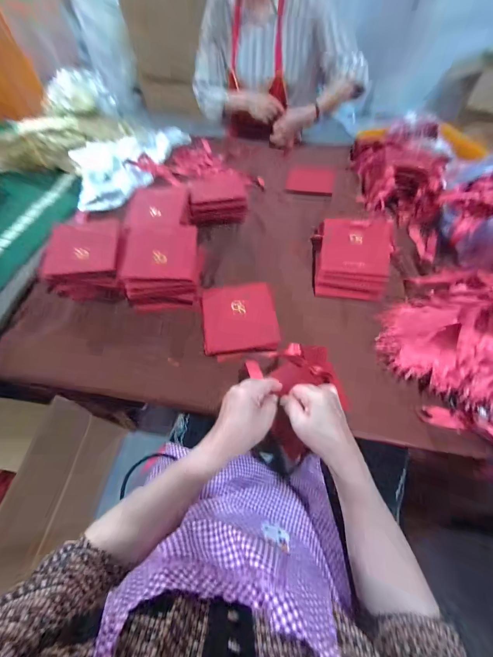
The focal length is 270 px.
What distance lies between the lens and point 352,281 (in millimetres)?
562

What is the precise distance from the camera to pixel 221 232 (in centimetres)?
67.9

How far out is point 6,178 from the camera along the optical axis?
0.779m

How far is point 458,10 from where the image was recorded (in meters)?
1.680

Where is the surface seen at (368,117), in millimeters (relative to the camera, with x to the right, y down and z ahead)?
(978, -1698, 2135)

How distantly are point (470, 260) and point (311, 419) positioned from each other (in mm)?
614

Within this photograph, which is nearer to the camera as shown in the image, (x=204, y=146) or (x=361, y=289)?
(x=361, y=289)

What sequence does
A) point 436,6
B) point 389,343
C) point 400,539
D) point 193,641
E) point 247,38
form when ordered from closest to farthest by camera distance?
point 193,641
point 400,539
point 389,343
point 247,38
point 436,6

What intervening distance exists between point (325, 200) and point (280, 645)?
0.837 meters

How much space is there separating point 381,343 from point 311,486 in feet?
0.981

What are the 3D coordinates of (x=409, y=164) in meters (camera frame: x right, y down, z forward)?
(0.410, -0.412, 0.668)

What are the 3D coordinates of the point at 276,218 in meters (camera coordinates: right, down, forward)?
(0.083, -0.300, 0.725)

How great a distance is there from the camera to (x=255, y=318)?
52.3cm

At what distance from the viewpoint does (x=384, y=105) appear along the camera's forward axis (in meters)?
2.058

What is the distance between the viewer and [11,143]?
0.794 meters

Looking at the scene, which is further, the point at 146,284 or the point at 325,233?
the point at 325,233

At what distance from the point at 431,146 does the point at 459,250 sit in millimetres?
731

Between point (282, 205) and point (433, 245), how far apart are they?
1.292ft

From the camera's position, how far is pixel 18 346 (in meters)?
0.548

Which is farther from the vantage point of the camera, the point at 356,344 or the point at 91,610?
the point at 356,344

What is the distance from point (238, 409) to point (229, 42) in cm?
111.2

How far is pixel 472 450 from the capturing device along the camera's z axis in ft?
1.453

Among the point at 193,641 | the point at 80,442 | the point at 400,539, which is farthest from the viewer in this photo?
the point at 80,442
